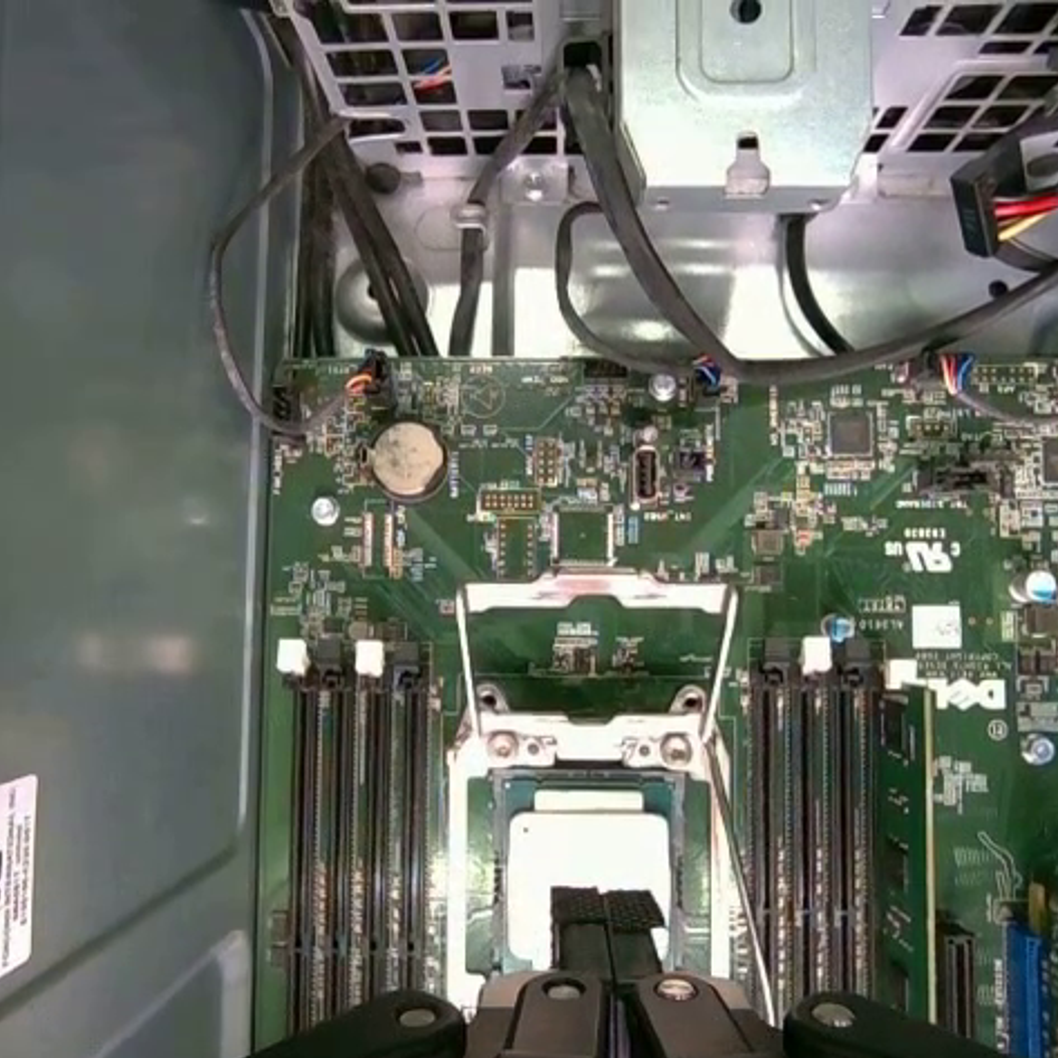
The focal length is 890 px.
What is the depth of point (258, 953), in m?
0.24
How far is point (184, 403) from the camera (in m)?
0.20
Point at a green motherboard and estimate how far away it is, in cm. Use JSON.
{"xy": [922, 788], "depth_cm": 20.7}
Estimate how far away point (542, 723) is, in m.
0.23
